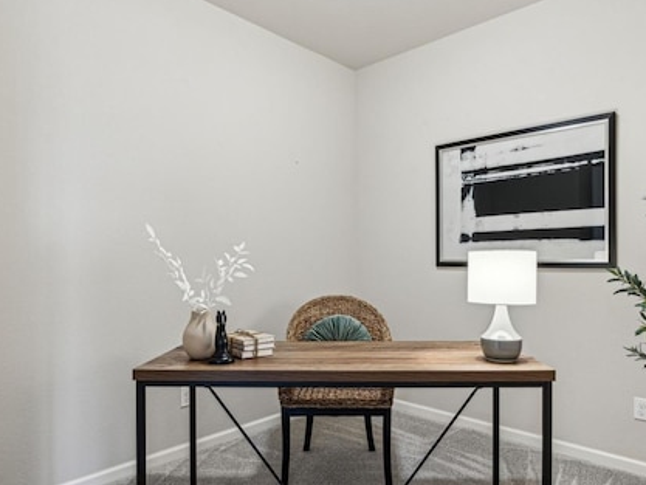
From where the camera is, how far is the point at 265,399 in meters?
3.13

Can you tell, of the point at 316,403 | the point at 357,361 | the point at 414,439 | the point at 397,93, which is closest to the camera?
the point at 357,361

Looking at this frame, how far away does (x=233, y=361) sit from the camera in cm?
178

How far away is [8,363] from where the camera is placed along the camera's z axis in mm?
2035

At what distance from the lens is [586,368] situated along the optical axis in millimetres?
2550

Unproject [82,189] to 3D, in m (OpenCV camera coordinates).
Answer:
(-1.14, -0.25, 2.31)

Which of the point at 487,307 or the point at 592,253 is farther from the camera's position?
the point at 487,307

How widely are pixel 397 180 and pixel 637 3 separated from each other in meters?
1.70

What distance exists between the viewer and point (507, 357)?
1694 mm

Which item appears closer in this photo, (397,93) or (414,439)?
(414,439)

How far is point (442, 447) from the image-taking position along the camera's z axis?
2.72 metres

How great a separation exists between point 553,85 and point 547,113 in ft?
0.51

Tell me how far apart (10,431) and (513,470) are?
2406mm

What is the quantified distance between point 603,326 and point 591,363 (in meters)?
0.22

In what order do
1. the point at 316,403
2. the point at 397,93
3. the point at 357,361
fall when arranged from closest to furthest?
the point at 357,361, the point at 316,403, the point at 397,93

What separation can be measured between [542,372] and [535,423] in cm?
142

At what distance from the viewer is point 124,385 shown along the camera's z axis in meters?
2.42

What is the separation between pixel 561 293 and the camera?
2665 mm

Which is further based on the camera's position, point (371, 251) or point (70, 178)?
point (371, 251)

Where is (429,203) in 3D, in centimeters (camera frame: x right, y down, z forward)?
(76, -27, 333)

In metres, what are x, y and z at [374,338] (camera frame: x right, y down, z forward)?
(0.31, 0.57, 2.76)

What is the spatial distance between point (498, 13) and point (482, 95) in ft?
1.57

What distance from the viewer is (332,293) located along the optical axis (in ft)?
11.8
